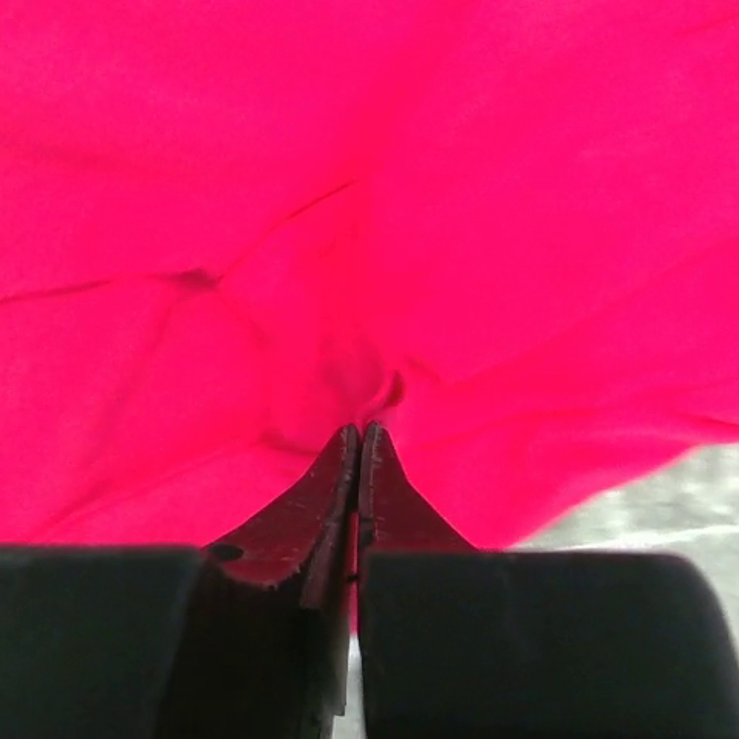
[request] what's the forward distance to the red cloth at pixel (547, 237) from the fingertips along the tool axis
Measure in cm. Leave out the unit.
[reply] 5.9
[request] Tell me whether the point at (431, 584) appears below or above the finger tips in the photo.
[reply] below
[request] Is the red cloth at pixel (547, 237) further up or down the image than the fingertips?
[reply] up
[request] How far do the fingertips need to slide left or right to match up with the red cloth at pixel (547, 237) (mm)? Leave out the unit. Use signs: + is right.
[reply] +52
